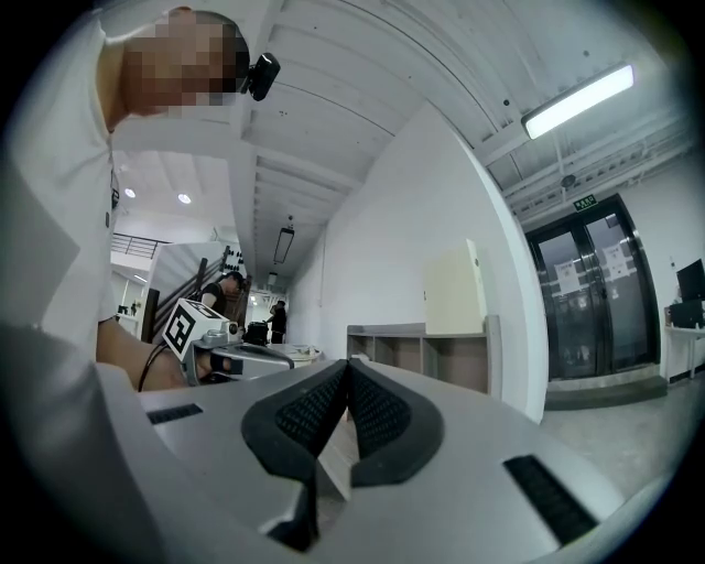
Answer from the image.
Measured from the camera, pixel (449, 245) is 705 millimeters away.
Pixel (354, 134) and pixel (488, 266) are 1565 millimeters apart.
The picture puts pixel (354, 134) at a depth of 1265 millimeters.
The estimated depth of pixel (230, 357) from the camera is 169 millimeters.
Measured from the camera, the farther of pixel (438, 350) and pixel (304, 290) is pixel (304, 290).
